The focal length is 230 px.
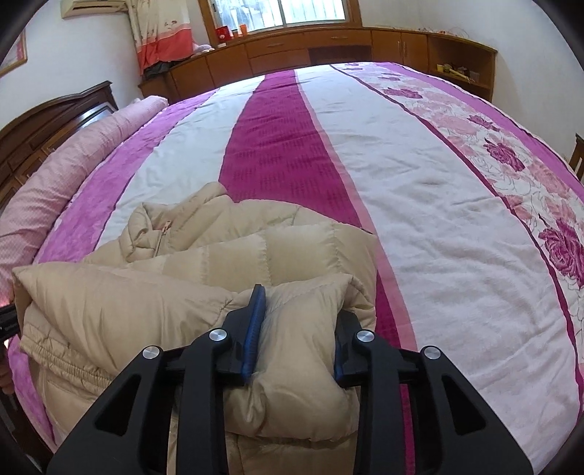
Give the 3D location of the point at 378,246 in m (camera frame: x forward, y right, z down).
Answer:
(0.201, 0.083, 0.007)

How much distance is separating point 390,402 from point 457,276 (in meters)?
0.17

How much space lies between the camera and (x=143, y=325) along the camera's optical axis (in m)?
0.12

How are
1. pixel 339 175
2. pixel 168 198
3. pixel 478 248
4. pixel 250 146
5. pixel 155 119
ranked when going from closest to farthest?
1. pixel 478 248
2. pixel 339 175
3. pixel 168 198
4. pixel 250 146
5. pixel 155 119

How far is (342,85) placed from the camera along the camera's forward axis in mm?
600

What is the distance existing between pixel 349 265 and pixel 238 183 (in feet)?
0.77

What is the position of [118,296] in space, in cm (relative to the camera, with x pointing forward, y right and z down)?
(13.0, -13.0, 4.3)

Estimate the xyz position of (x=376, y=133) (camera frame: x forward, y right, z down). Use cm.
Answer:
(33.5, 14.7, -18.0)

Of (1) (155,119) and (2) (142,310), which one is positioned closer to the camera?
(2) (142,310)

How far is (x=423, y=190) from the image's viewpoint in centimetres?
23.1

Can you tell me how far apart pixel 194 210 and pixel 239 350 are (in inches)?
8.09

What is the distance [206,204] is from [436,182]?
28.3 centimetres

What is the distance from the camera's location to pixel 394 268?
0.18 meters

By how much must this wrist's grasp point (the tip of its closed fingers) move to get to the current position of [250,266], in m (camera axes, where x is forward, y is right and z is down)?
(0.043, -0.032, -0.015)

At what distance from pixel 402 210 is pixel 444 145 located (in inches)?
7.73

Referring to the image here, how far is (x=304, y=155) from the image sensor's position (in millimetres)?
335

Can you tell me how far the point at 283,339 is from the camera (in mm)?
87

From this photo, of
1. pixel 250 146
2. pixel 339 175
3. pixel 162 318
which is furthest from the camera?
pixel 250 146

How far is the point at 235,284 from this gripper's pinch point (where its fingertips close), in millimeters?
59

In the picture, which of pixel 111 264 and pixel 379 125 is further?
pixel 379 125

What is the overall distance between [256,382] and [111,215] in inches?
19.48

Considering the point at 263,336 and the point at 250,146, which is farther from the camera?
the point at 250,146

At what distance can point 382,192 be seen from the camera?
244mm

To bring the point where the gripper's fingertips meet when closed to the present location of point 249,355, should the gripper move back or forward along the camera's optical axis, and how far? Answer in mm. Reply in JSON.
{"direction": "back", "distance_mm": 54}

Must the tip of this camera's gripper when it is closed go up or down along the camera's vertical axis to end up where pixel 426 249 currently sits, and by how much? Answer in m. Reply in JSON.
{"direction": "up", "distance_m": 0.026}

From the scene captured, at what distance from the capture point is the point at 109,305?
4.81 inches

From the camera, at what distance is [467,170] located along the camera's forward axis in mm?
242
